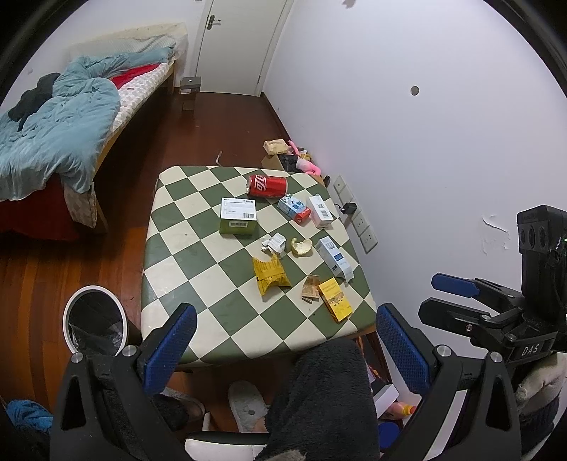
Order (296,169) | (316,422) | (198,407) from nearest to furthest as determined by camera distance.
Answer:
(316,422) < (198,407) < (296,169)

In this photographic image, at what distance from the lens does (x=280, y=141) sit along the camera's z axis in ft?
4.085

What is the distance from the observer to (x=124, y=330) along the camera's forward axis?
17.10 inches

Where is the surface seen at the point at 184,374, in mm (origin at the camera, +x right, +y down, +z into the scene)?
(-372, 491, 627)

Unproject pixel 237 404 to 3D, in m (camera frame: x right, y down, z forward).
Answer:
(-0.157, 0.536, 0.557)

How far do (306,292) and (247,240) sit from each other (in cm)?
19.0

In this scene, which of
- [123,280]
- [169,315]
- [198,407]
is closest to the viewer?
[169,315]

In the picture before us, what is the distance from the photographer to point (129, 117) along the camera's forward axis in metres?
0.746

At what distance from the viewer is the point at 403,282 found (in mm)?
772

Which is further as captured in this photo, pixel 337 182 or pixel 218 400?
pixel 337 182

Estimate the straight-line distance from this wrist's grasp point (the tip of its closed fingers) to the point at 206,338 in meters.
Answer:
0.325

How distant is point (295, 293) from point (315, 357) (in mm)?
154

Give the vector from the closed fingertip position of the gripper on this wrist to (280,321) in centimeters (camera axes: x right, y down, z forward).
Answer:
(-1.0, 13.6, 31.1)

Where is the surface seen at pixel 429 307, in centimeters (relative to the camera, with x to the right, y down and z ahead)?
(9.8, 4.5, 12.0)

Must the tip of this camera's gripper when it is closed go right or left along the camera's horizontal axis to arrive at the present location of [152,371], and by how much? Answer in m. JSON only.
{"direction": "left", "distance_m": 0.049}

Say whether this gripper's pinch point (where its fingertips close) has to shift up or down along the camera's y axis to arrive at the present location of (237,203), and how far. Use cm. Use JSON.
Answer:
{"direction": "up", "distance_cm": 12.6}

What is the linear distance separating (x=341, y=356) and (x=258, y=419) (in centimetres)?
39.5

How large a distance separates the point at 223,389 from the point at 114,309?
0.479 meters

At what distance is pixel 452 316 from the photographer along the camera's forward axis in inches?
4.04

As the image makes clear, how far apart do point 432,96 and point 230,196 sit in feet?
2.647

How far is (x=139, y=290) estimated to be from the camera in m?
0.740

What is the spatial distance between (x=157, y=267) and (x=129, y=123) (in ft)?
5.824

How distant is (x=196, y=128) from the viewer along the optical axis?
1510 mm

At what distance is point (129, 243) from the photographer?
831 millimetres

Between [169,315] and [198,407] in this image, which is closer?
[169,315]

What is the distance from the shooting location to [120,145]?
1.151 metres

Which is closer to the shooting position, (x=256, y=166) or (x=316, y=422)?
(x=316, y=422)
